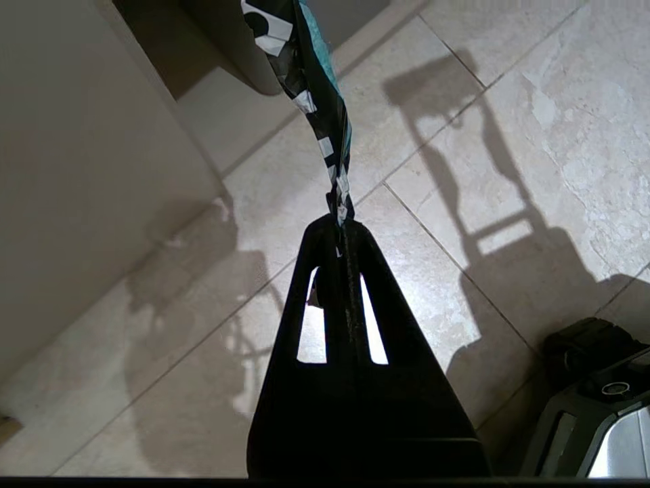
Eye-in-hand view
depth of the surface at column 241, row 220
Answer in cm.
Approx. 56.5 centimeters
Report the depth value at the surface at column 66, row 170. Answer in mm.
Approx. 254 millimeters
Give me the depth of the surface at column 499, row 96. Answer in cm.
Approx. 61.4 centimeters
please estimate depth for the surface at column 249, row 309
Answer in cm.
Approx. 55.9 centimeters
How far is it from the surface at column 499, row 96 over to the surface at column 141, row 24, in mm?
Approx. 476 millimeters
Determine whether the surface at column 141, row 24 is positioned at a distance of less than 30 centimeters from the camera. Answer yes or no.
No
